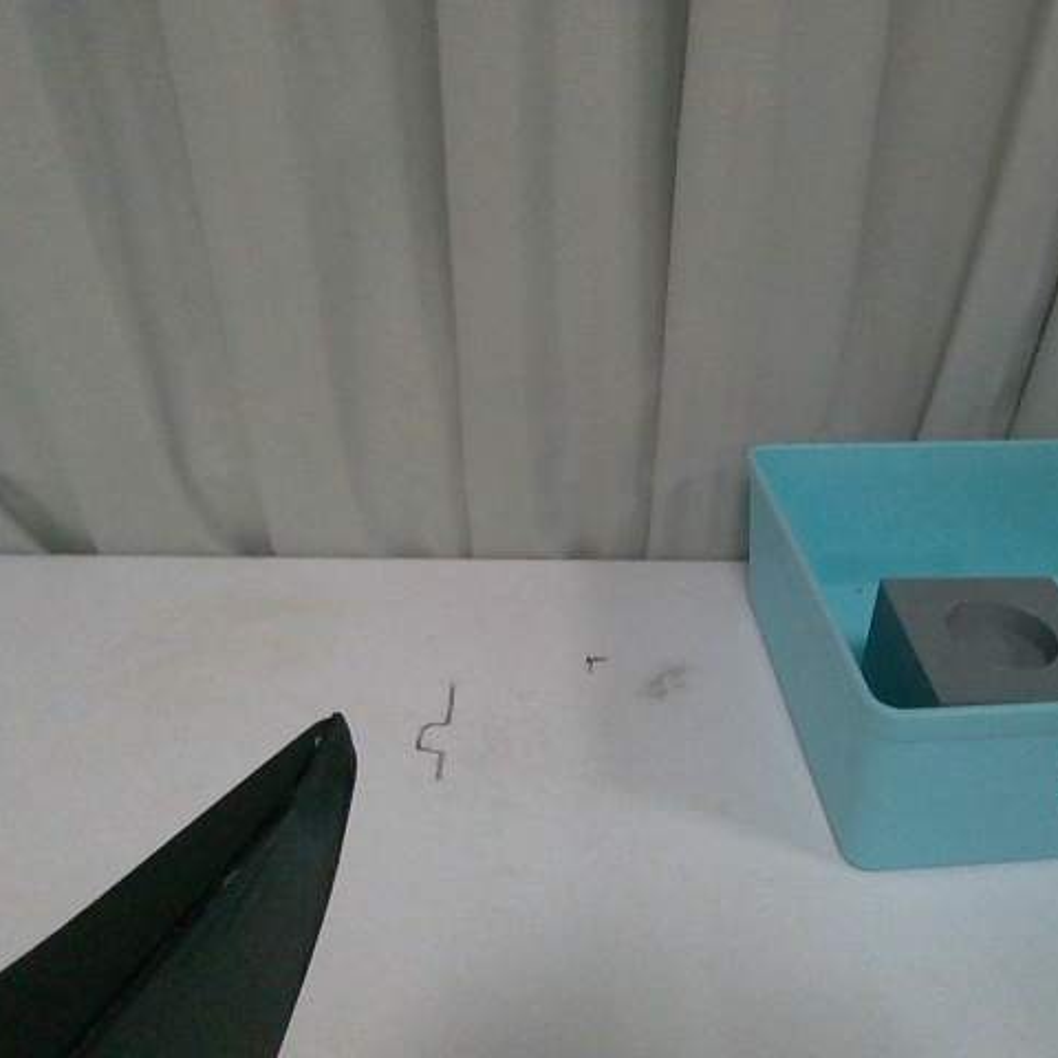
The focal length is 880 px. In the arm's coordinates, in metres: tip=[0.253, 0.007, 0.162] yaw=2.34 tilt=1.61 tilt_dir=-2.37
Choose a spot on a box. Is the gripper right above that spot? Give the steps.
Box: at (926, 787)
Going straight down, the gripper lands: below the image
Error right in the image ≈ 0.126 m
Error up in the image ≈ 0.189 m
Image right, in the arm's axes = (cos(yaw), sin(yaw)) = (cos(2.34), sin(2.34)) = (-0.696, 0.718)
Image up, in the arm's axes = (-sin(yaw), cos(yaw)) = (-0.718, -0.696)
Move = error right · image right + error up · image up = 0.126 · (-0.696, 0.718) + 0.189 · (-0.718, -0.696) = (-0.223, -0.041) m
New position = tip + move = (0.253, 0.007) + (-0.223, -0.041) = (0.030, -0.034) m
Distance to move = √((-0.223)² + (-0.041)²) = 0.227 m
Lined up (within 0.02 m)? 0.227 ≥ 0.02, so no
